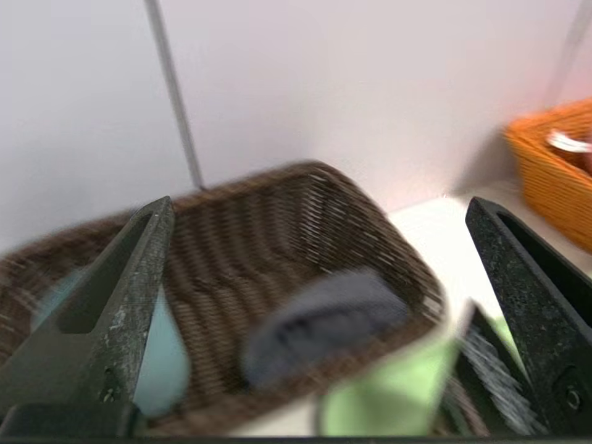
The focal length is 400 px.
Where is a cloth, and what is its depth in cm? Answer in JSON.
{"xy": [347, 306], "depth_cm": 26.4}
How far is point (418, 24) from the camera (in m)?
0.336
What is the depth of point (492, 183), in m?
0.502
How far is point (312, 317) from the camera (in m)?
0.270
